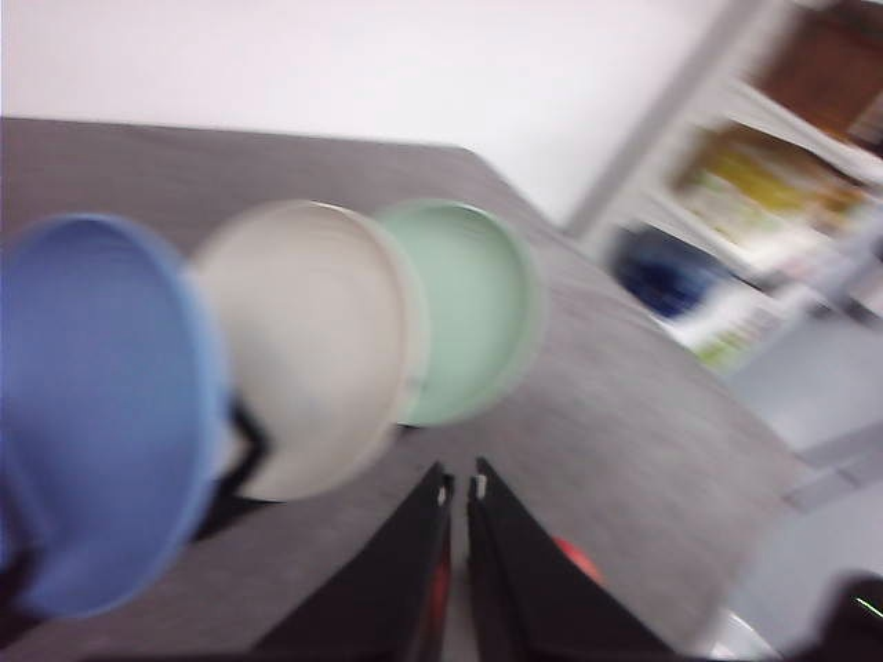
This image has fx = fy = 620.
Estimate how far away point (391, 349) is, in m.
0.430
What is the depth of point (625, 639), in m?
0.070
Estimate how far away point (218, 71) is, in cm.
78.8
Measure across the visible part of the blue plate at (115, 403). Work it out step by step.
Actual size ≈ 19.7 cm
Edge pixels: (113, 218), (113, 604)
Size in the image = 604 − 218 = 386 px
